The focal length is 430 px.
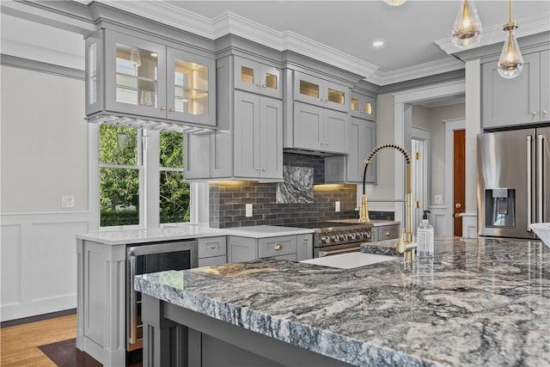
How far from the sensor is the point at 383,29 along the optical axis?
12.8 feet

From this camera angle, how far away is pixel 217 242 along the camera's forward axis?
3.69 m

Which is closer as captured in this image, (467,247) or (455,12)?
(467,247)

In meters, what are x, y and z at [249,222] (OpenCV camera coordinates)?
(-0.26, 0.39, 4.39)

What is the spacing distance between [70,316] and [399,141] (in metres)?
4.13

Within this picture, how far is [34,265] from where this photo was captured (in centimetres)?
434

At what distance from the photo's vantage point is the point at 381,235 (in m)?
4.95

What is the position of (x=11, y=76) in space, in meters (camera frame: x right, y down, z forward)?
(-2.56, -1.03, 4.20)

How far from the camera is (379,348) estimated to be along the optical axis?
2.70ft

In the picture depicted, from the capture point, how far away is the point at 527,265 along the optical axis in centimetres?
184

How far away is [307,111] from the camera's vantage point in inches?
174

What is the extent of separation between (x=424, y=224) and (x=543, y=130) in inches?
91.3

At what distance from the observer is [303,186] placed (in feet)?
16.3

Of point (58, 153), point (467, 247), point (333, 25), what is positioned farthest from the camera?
point (58, 153)

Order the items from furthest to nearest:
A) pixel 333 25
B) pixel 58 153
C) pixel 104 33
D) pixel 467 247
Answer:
pixel 58 153, pixel 333 25, pixel 104 33, pixel 467 247

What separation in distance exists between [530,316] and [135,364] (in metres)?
2.80

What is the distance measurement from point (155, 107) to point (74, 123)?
171cm

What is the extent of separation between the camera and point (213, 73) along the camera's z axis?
387 centimetres

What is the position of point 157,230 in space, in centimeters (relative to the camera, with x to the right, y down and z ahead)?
(-100, 40, 368)

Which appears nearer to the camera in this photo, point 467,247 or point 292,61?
point 467,247

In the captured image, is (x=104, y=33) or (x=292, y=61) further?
(x=292, y=61)

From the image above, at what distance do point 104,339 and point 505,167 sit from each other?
3.52 meters

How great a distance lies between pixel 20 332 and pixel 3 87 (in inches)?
90.1
